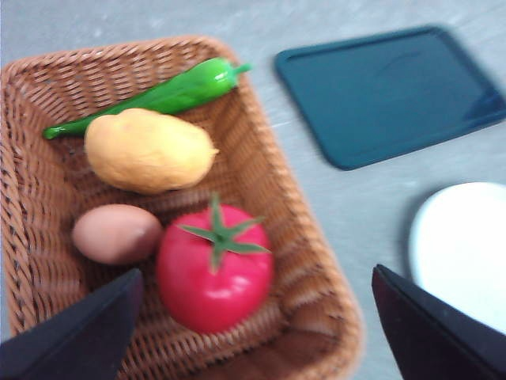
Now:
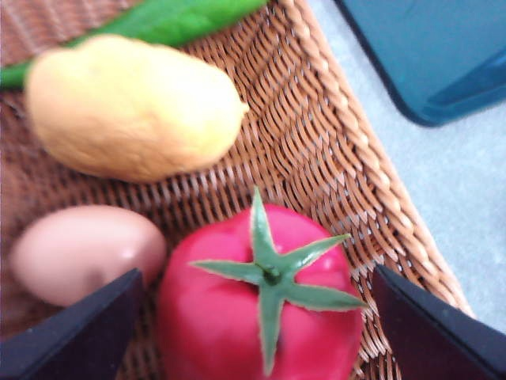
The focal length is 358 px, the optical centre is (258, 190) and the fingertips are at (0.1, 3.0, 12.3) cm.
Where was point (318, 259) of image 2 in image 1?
[248, 232]
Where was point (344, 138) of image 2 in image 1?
[273, 171]
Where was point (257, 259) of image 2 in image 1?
[214, 229]
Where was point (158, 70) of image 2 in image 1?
[163, 128]
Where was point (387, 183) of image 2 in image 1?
[297, 196]
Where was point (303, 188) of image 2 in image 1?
[253, 203]
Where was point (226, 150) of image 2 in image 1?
[203, 176]
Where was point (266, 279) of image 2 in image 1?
[218, 239]
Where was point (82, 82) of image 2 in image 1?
[120, 133]
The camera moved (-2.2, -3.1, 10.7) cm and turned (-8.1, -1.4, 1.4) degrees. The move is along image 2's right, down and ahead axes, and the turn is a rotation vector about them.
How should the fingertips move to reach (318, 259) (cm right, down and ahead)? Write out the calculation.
In image 1: (248, 232)
Lens distortion: small
Corrected for the turn = (248, 232) rotated by (8.1, 1.4, -1.4) degrees = (257, 181)
Parallax in y = 181 - 259 = -78 px
Pixels from centre = 181 - 190 = -9 px
Depth = (focal length * move down - pixels from centre * move ahead) / parallax = (358 * (-3.1) - (-9) * 10.7) / (-78) = (-1109.8 - (-96.3)) / (-78) = -1013.5 / (-78) = 13.0 cm
Right of the camera = (x - centre x) * depth / focal length = (318 - 258) * 13.0 / 358 = 2.2 cm
Down from the camera = (y - centre y) * depth / focal length = (259 - 190) * 13.0 / 358 = 2.5 cm
Offset = (right, down, depth) - fingertips = (2.2, 2.5, 13.0) - (0.1, 3.0, 12.3) = (2.1, -0.5, 0.7) cm
Between the fingers? maybe
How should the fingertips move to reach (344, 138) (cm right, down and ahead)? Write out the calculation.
In image 1: (273, 171)
Lens distortion: small
Corrected for the turn = (273, 171) rotated by (8.1, 1.4, -1.4) degrees = (281, 119)
Parallax in x = 281 - 344 = -63 px
Pixels from centre = 281 - 258 = 23 px
Depth = (focal length * move right - pixels from centre * move ahead) / parallax = (358 * (-2.2) - 23 * 10.7) / (-63) = (-787.6 - 246.1) / (-63) = -1033.7 / (-63) = 16.4 cm
Right of the camera = (x - centre x) * depth / focal length = (344 - 258) * 16.4 / 358 = 3.9 cm
Down from the camera = (y - centre y) * depth / focal length = (138 - 190) * 16.4 / 358 = -2.4 cm
Offset = (right, down, depth) - fingertips = (3.9, -2.4, 16.4) - (0.1, 3.0, 12.3) = (3.8, -5.4, 4.1) cm
Between the fingers? no
